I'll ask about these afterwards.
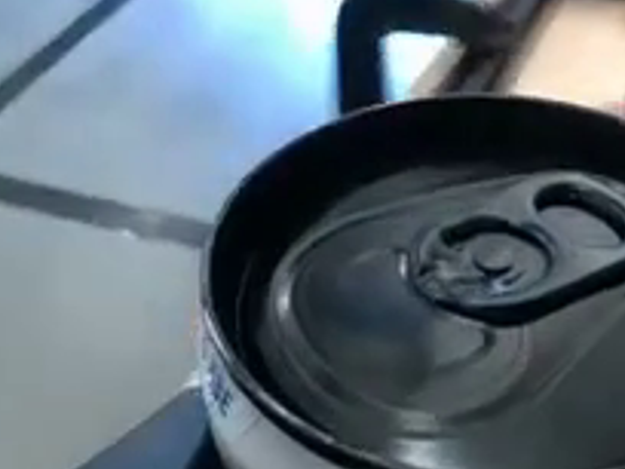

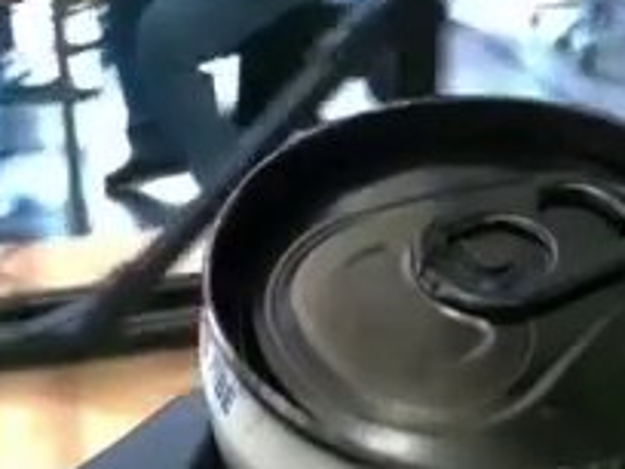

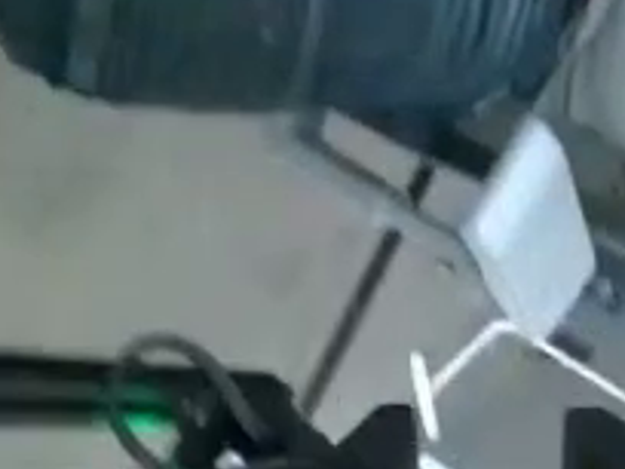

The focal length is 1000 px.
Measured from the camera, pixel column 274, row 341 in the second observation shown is 8.9cm away.
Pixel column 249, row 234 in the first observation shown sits 9.8cm from the camera.
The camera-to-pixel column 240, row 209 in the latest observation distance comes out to 142.7cm.
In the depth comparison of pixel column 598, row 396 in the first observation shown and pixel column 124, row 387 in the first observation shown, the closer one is pixel column 598, row 396 in the first observation shown.
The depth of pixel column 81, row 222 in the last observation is 125.1cm.
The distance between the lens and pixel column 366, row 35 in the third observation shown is 76.1cm.
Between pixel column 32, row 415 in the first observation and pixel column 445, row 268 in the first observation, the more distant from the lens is pixel column 32, row 415 in the first observation.
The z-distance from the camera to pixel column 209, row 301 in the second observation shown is 8.9cm.
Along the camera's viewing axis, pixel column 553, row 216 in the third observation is 76.7cm out.
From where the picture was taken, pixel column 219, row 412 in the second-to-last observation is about 8.9cm away.
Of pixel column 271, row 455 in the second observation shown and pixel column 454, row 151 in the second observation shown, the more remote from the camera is pixel column 454, row 151 in the second observation shown.
